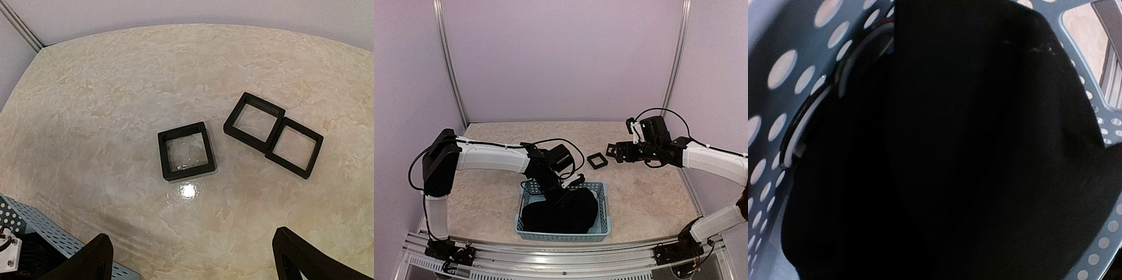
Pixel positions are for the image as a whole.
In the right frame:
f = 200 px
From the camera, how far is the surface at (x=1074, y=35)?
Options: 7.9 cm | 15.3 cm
15.3 cm
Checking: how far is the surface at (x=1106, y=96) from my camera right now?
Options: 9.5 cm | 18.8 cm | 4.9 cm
18.8 cm
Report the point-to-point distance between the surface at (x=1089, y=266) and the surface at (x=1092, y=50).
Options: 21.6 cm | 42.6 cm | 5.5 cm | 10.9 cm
21.6 cm
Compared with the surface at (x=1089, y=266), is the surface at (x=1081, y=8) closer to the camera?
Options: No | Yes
No
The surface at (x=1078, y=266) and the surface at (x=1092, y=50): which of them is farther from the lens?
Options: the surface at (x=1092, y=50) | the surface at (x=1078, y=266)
the surface at (x=1092, y=50)
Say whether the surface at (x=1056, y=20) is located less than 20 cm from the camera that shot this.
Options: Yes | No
Yes
